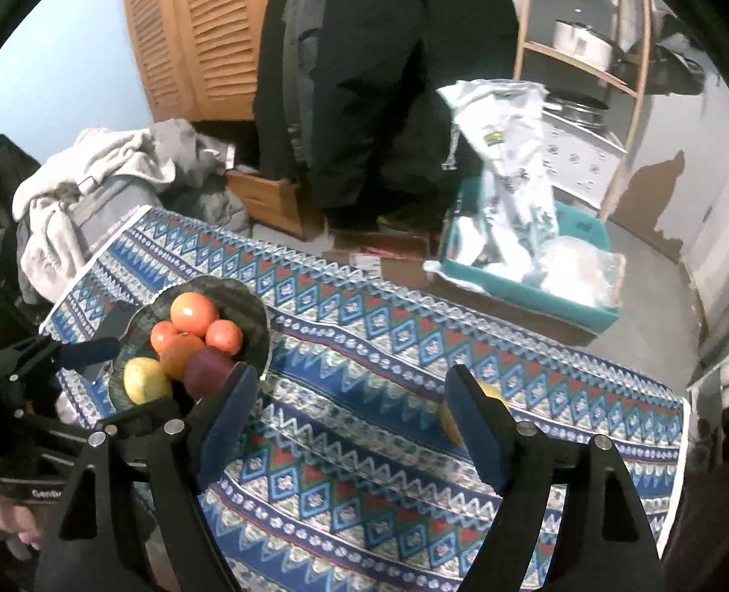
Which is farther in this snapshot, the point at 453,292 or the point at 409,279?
the point at 409,279

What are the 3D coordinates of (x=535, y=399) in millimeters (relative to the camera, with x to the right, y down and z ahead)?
(205, 124, 293)

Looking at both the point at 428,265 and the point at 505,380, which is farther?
the point at 428,265

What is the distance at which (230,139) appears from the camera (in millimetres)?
872

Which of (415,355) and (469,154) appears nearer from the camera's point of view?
(415,355)

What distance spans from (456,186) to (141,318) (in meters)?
0.596

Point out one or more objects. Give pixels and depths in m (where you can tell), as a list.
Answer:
- wooden shelf (625, 80)
- yellow fruit (451, 429)
- bowl (256, 312): 0.340 m

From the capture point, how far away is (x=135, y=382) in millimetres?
257

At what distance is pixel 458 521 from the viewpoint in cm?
22.6

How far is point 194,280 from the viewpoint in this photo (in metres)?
0.359

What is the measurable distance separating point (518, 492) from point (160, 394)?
1.168 ft

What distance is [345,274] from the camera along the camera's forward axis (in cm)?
39.3

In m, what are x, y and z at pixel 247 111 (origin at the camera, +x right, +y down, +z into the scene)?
(-0.311, -0.500, 0.637)

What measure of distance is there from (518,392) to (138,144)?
85.7cm

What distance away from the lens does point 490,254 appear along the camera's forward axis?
0.496m

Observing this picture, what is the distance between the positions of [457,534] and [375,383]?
7.70 inches

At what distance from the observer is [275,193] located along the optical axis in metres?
0.834

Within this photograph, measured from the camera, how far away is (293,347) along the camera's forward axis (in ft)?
1.112
